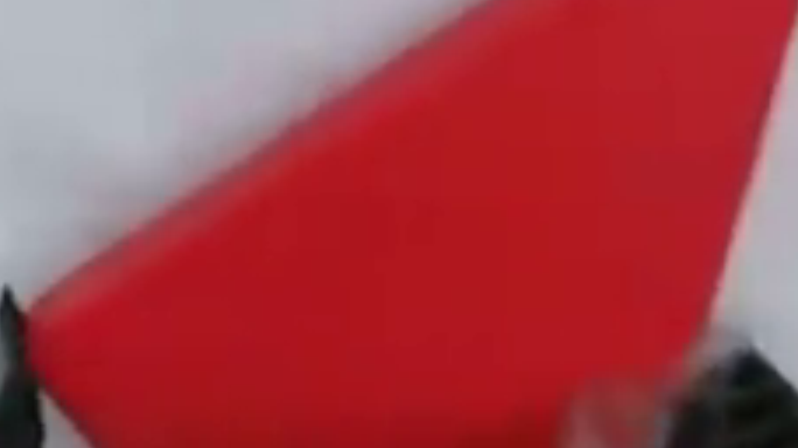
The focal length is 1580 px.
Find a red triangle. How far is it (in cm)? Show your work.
Pixel: (323, 362)
Edges: (170, 214), (674, 362)
Size in the image = √((674 - 170)² + (362 - 214)²) = 525 px
Real size ≈ 3.8 cm
Distance from the camera = focal length × real size / size in the image = 1580 × 3.8 / 525 = 11.4 cm
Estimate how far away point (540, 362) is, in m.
0.116
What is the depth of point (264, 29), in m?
0.115
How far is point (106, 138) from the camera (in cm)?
12.0
